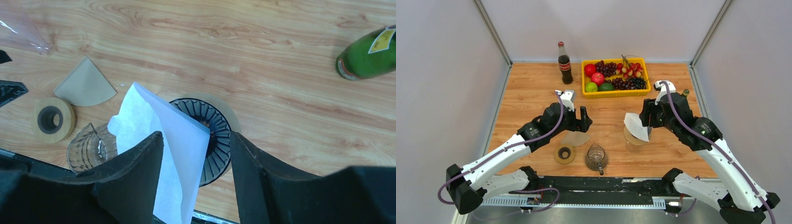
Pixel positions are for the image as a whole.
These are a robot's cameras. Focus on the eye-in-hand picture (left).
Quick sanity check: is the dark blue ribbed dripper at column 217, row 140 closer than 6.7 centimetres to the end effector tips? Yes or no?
No
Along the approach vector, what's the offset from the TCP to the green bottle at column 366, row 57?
Around 16.6 centimetres
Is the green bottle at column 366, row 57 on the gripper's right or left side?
Right
